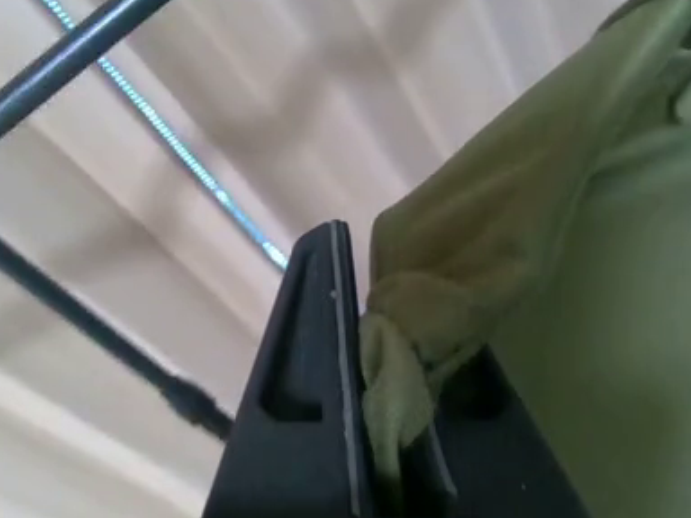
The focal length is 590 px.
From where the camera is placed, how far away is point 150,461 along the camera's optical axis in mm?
859

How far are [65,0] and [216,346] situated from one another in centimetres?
45.1

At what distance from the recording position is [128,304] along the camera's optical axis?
0.695m

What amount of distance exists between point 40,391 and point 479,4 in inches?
27.16

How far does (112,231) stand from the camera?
0.632 meters

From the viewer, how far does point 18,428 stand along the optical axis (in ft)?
2.377

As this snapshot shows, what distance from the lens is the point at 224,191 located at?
669mm

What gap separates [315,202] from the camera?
0.723 meters

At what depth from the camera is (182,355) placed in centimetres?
76.1

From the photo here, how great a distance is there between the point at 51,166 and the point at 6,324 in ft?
0.641

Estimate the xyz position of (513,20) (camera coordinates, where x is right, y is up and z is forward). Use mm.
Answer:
(188, 267, 670)

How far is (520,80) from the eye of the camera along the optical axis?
0.724m

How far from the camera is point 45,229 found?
0.613 m

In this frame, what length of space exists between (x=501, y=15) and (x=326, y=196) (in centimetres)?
28.2

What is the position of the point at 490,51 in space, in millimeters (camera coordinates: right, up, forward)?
(165, 238, 683)

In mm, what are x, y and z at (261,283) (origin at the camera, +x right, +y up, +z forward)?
(-109, -31, 759)

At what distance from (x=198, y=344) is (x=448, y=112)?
0.433m

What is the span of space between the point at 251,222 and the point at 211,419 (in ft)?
0.861
